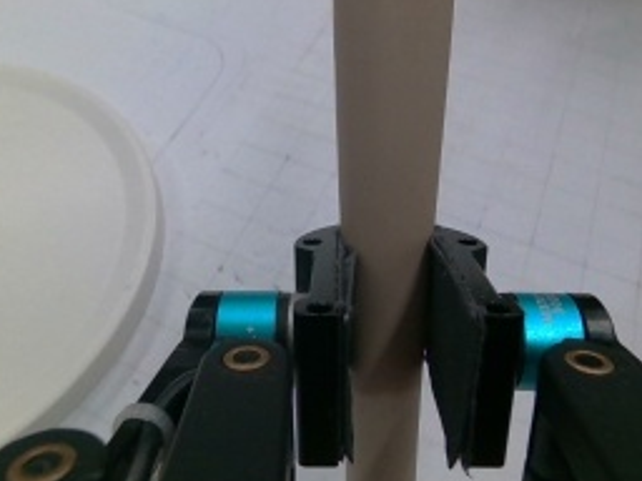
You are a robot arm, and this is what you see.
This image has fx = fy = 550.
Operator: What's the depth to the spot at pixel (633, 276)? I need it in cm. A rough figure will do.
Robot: 23 cm
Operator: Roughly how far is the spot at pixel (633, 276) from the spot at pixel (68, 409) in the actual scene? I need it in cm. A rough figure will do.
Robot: 23 cm
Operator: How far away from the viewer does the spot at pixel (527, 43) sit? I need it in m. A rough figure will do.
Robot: 0.32 m
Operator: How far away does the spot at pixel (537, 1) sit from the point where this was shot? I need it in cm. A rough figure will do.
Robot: 35 cm
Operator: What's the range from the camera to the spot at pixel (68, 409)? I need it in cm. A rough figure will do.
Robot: 19 cm
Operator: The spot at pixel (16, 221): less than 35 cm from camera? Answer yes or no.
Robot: yes
